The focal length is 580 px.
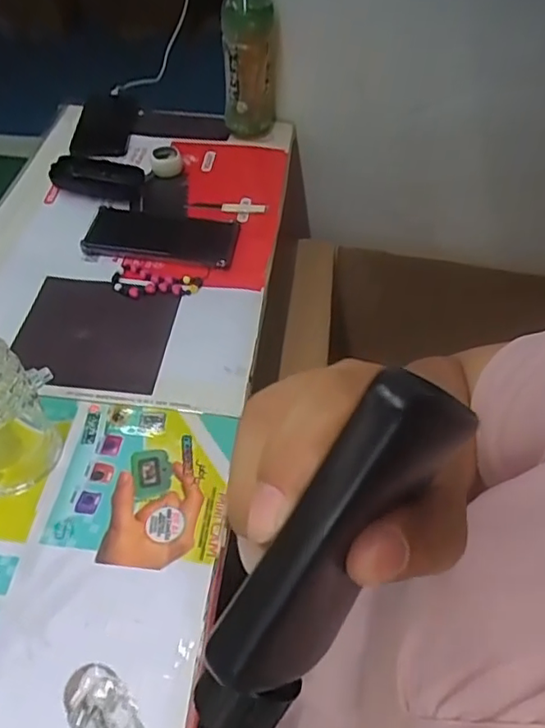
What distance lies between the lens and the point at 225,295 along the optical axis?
0.612 m

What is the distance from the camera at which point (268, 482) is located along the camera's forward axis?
0.487 feet

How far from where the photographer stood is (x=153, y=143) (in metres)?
0.780

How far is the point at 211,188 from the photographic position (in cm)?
70.7

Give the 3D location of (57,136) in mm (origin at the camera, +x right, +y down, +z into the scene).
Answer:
(-275, -290, 741)

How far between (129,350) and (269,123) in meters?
0.409

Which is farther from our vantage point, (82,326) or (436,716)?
(82,326)

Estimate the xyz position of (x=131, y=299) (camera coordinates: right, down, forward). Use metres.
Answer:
(-0.144, -0.066, 0.594)

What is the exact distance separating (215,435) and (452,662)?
28.0cm

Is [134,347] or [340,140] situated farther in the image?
[340,140]

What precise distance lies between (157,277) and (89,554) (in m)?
0.297

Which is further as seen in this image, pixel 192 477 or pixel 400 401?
pixel 192 477

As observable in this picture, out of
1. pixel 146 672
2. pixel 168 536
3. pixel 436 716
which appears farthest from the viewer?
pixel 168 536

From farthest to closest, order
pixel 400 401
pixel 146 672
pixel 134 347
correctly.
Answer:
1. pixel 134 347
2. pixel 146 672
3. pixel 400 401

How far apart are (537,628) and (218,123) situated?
2.490 ft

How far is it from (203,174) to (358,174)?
1.015 ft

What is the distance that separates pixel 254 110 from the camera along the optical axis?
759 millimetres

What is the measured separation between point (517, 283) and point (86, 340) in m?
0.589

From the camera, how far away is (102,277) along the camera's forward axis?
61.3cm

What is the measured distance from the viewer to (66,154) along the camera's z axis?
71.3 cm

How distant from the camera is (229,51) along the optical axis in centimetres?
71.4

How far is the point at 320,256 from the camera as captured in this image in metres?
0.807

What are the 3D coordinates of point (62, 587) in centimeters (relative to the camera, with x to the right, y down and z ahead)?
(-15.0, 16.0, 41.5)
